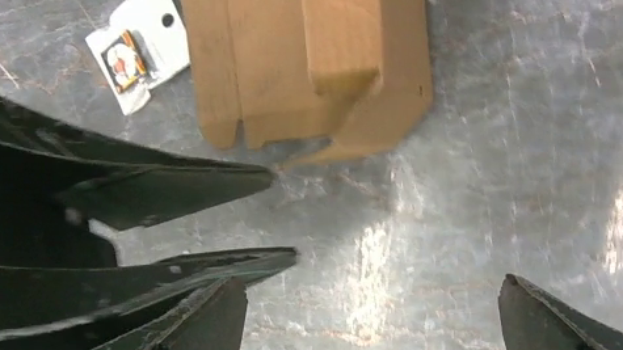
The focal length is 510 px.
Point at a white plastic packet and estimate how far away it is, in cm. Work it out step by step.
Location: (139, 51)
Opposite edges: (121, 4), (163, 83)
Size in the image = √((163 − 121)² + (83 − 4)²) = 89 px
True size ≈ 5.4 cm
Depth = focal length × true size / size in the image = 510 × 5.4 / 89 = 30.9 cm
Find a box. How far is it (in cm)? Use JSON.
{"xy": [303, 1], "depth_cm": 16.3}
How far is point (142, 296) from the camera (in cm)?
17.0
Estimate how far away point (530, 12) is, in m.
0.224
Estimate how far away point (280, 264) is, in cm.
20.9
